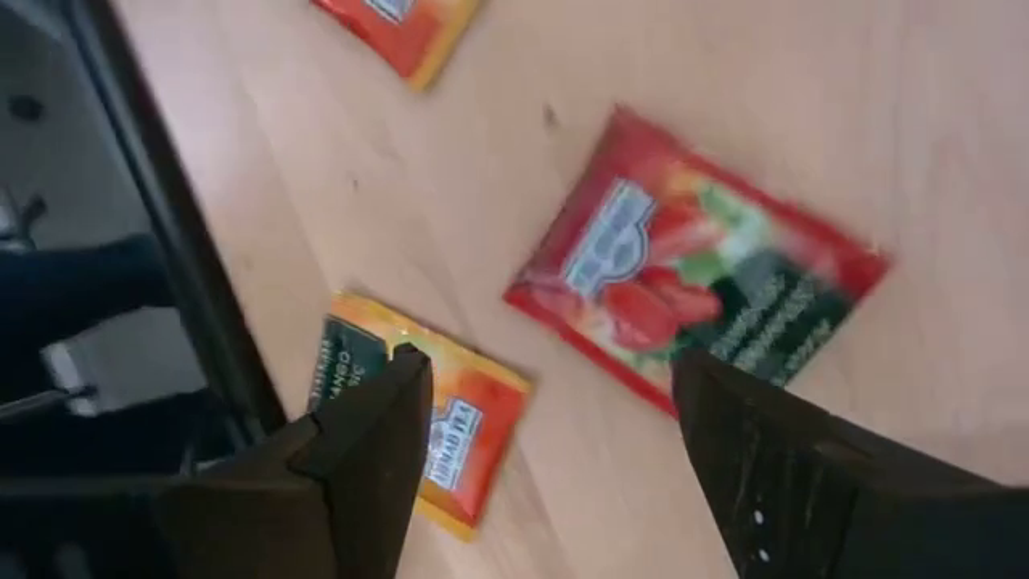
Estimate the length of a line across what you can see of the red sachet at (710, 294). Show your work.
Actual size ≈ 7.6 cm
Edges: (562, 206), (812, 354)
Size in the image = √((812 − 562)² + (354 − 206)²) = 291 px
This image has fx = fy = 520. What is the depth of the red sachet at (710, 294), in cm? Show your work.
Depth = focal length × actual size ÷ size in the image = 520 × 7.6 ÷ 291 = 13.6 cm
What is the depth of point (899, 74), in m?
0.117
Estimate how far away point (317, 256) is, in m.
0.187
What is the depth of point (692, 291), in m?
0.139
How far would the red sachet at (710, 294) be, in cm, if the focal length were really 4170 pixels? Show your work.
Depth = focal length × actual size ÷ size in the image = 4170 × 7.6 ÷ 291 = 108.9 cm
